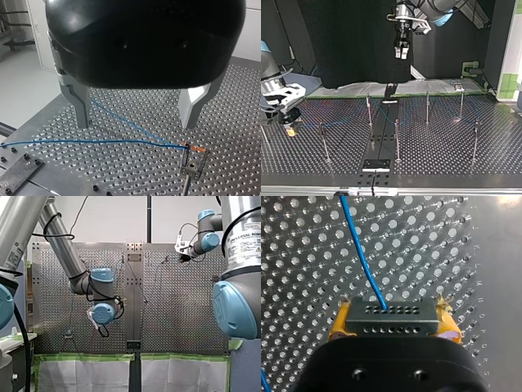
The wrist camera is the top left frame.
In camera coordinates, the spot at pixel (37,131) has a depth of 0.623 m.
Seen from the camera, the spot at pixel (184,156) lies at a depth of 0.418 m.
The vector from the spot at pixel (200,116) to the spot at pixel (184,156) has a length of 0.287 m.
The distance between the lens and the spot at pixel (200,116) is 0.685 m.
The distance from the camera to the spot at pixel (10,34) comes out to 2.196 m.
The distance from the camera to the spot at pixel (242,59) is 0.926 m.
